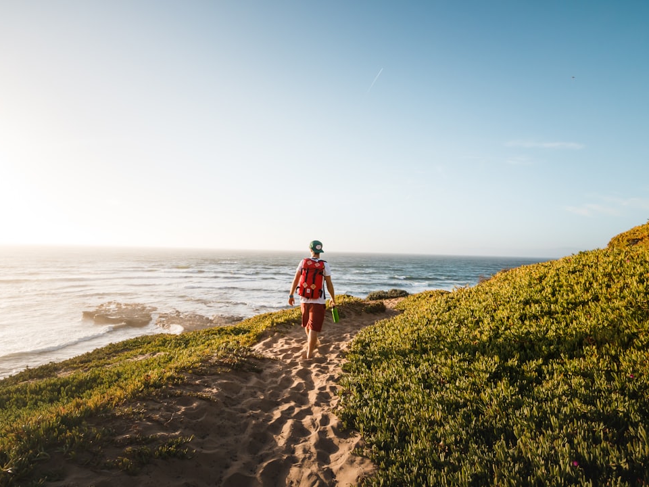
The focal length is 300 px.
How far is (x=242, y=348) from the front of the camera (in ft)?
30.4

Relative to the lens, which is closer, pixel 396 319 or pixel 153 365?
pixel 153 365

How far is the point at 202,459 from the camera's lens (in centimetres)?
428

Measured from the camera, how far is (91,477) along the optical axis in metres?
3.58

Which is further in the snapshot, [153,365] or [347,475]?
[153,365]

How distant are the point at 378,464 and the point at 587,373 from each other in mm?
3779

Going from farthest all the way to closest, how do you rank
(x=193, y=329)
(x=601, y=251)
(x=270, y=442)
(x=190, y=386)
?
(x=193, y=329)
(x=601, y=251)
(x=190, y=386)
(x=270, y=442)

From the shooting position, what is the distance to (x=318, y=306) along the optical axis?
8405 millimetres

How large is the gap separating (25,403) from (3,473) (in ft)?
17.5

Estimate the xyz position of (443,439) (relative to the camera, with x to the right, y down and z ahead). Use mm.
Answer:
(1674, 2786, 4308)

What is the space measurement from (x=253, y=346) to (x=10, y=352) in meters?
14.7

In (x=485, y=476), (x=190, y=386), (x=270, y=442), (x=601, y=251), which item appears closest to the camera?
(x=485, y=476)

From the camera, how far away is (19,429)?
164 inches

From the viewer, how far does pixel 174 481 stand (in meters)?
3.79

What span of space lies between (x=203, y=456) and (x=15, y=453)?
7.48ft

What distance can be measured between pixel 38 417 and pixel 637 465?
784cm

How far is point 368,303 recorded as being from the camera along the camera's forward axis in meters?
17.4

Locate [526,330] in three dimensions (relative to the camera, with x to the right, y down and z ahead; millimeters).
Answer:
(4562, 1994, 6974)

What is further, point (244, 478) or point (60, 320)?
point (60, 320)

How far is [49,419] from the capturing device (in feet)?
14.5

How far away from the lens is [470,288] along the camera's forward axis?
12.8 m

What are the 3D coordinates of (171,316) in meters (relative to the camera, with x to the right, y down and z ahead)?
(-12.40, 6.00, 23.76)

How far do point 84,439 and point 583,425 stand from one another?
6.68 m
